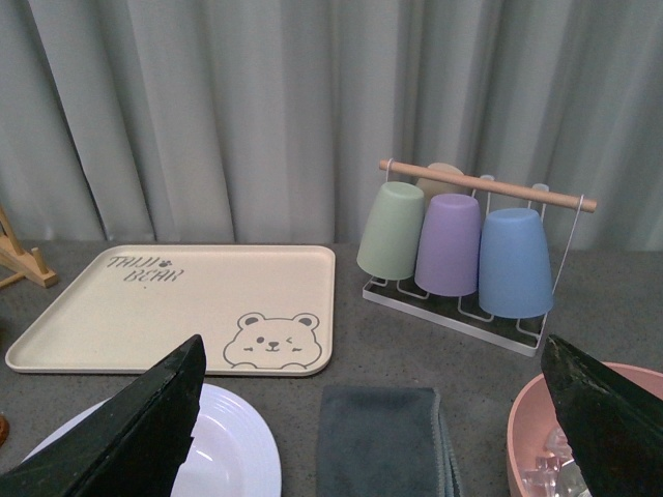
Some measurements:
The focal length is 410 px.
Which is nearer to us in this shot, the surface at (373, 249) or the grey cloth at pixel (378, 440)?
(A) the surface at (373, 249)
(B) the grey cloth at pixel (378, 440)
Answer: B
Depth estimate for the plate at pixel (233, 450), please.
(A) 179 mm
(B) 45 mm
(C) 89 mm
(D) 357 mm
Answer: D
Which is farther out, the surface at (298, 451) or the surface at (481, 261)?
(A) the surface at (298, 451)
(B) the surface at (481, 261)
Answer: B
How far away does the surface at (447, 285) sit from the point where this was shot?
(A) 479 mm
(B) 116 mm
(C) 236 mm
Answer: A
